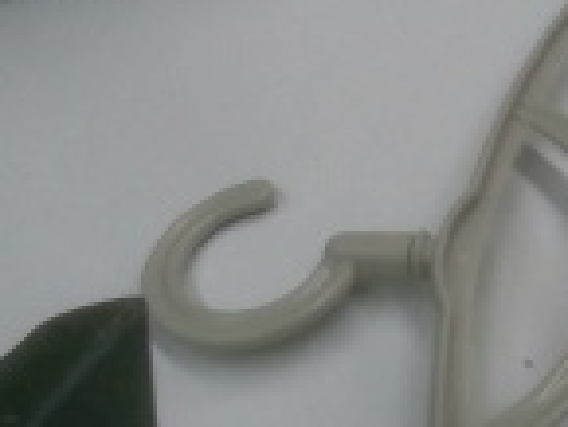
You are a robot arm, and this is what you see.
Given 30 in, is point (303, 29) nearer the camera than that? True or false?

True

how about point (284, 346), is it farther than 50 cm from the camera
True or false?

False

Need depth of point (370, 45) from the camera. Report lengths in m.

0.302 m

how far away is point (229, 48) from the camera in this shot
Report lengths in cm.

31.4 cm

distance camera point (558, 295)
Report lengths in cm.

21.8 cm

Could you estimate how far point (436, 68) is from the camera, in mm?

287 mm

